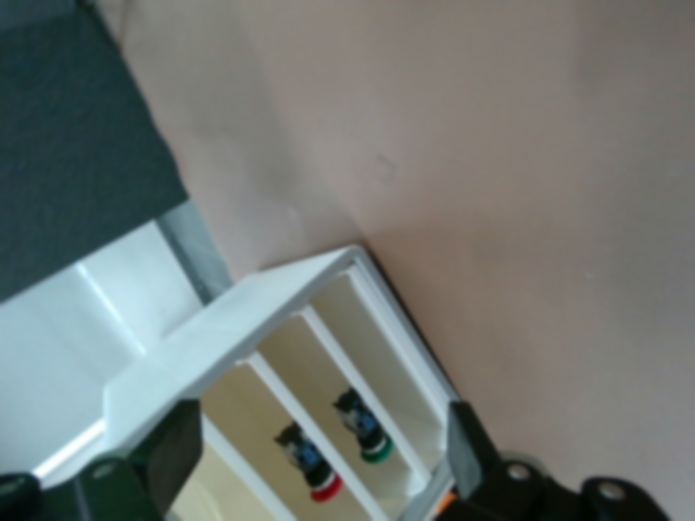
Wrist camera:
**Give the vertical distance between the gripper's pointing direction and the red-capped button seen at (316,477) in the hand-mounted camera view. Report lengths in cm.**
down by 17.7 centimetres

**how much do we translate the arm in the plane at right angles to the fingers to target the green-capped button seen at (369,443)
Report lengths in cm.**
right by 3.0 centimetres, then down by 15.3 centimetres

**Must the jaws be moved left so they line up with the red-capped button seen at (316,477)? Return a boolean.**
true

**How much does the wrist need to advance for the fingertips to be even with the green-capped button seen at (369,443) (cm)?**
27.2 centimetres

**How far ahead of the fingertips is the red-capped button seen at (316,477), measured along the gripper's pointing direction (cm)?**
24.7 centimetres

